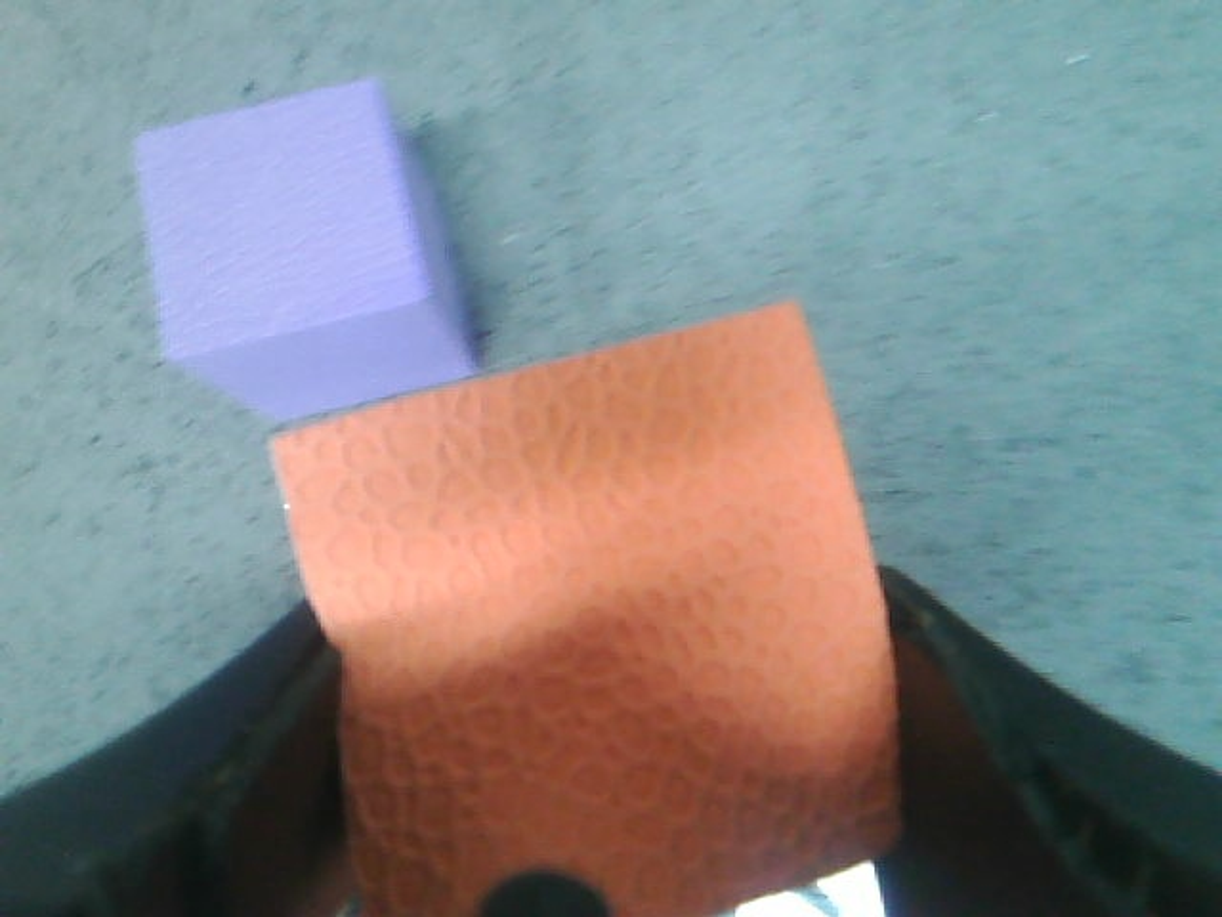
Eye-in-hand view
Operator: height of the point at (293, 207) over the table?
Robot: about 6.0 centimeters
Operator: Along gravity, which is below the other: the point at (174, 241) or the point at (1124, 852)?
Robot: the point at (174, 241)
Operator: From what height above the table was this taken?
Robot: about 25.6 centimeters
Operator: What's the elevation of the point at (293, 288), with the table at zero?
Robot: about 6.0 centimeters
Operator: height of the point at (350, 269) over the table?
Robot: about 6.0 centimeters
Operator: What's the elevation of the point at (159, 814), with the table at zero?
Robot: about 18.9 centimeters
